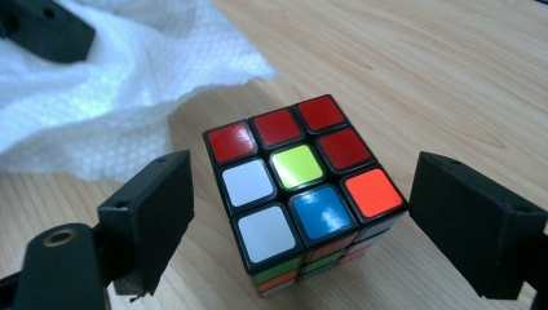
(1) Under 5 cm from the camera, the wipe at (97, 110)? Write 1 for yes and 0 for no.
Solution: 0
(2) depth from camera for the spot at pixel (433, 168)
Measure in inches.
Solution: 3.3 in
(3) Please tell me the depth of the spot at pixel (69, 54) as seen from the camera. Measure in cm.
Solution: 9.0 cm
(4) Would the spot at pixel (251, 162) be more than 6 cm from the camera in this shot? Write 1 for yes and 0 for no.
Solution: 1
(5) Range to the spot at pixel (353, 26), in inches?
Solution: 9.5 in
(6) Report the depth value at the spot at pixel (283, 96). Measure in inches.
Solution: 7.7 in
